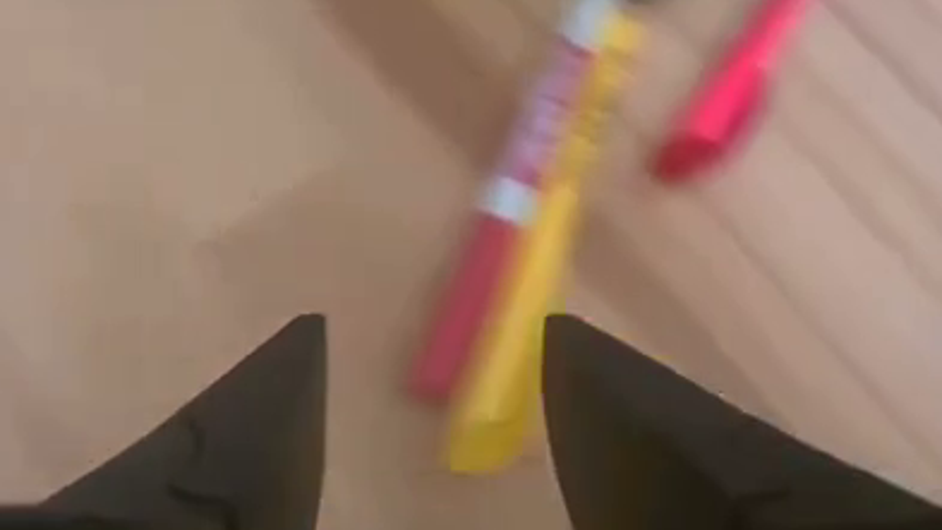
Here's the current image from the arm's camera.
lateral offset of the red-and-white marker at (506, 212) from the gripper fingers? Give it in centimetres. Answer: 2.3 right
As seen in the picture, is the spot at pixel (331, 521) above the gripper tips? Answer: nope
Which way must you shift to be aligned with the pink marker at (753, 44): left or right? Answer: right
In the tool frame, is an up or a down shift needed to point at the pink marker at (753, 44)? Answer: up
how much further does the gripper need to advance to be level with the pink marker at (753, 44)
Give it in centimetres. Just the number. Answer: 13.3
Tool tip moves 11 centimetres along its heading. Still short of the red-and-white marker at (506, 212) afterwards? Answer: nope
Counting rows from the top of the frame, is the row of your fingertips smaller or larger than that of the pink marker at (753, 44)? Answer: larger
